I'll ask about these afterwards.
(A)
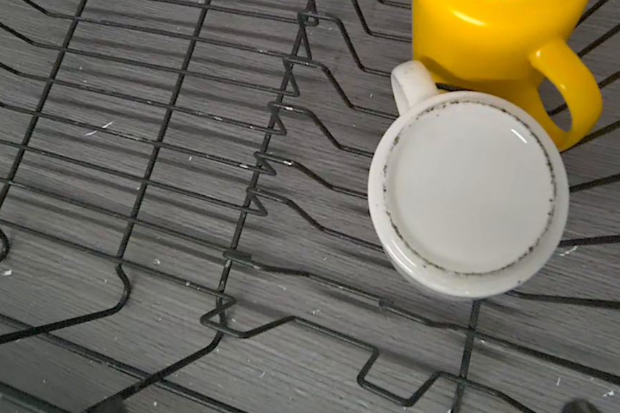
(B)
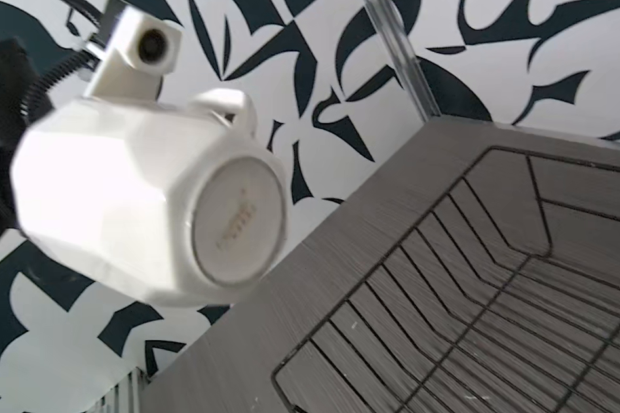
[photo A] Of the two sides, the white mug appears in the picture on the right.
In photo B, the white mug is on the left.
